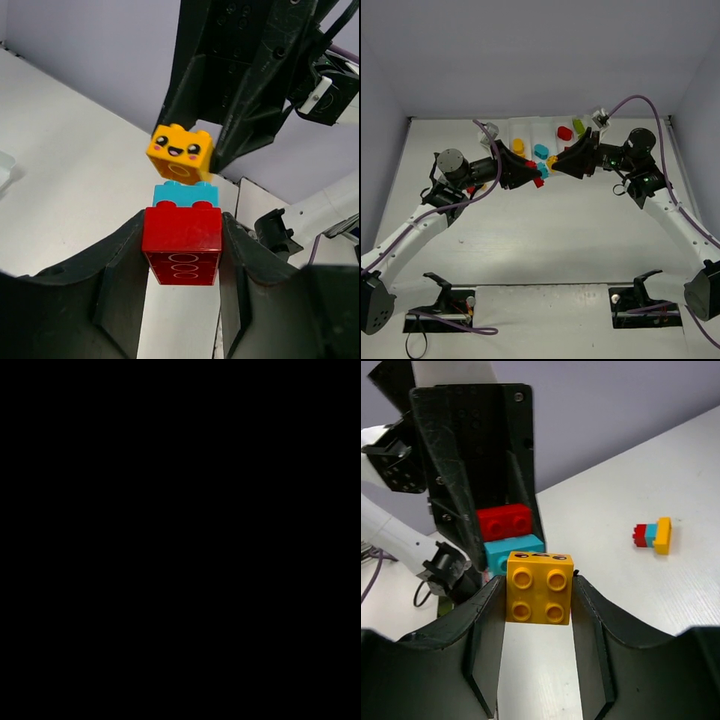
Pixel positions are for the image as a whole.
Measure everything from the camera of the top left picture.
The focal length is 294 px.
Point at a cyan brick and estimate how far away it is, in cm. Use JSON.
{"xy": [185, 193], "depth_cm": 13.7}
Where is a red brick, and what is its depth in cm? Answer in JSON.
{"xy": [182, 247], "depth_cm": 11.1}
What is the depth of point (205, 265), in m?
0.126
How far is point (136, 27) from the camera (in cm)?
66.9
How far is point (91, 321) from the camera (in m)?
0.065
